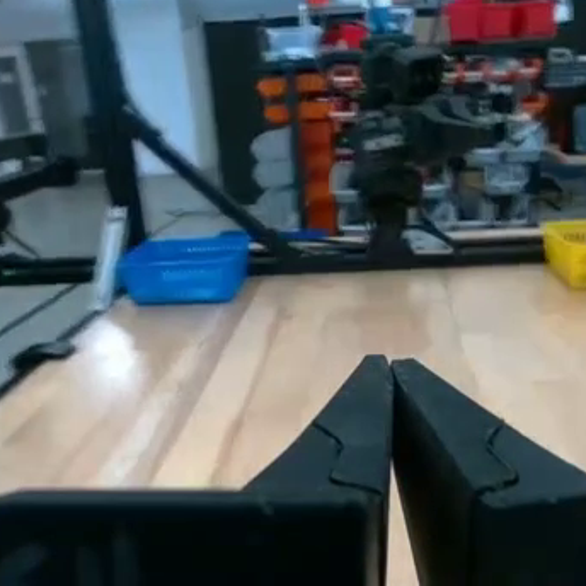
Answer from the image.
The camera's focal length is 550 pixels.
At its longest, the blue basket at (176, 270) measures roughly 141 mm.
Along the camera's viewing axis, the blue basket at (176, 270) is 607 mm out.
